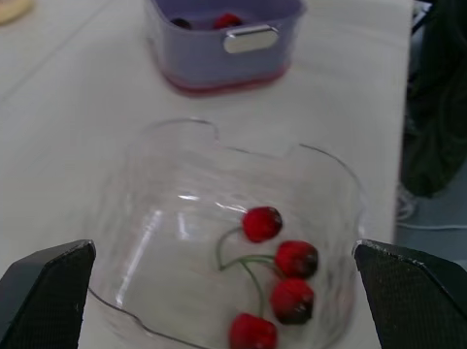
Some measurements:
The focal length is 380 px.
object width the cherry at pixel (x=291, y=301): 0.03 m
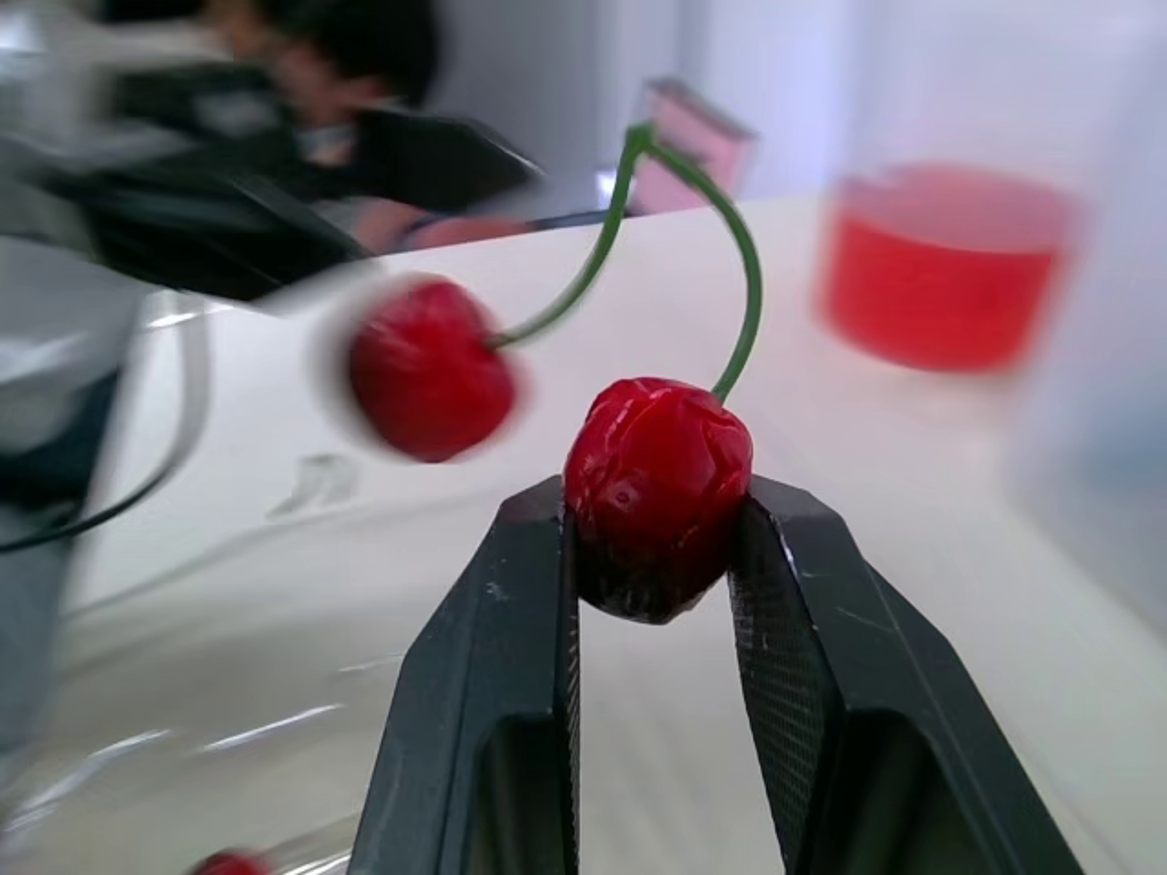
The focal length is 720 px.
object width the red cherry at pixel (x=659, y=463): 0.02 m
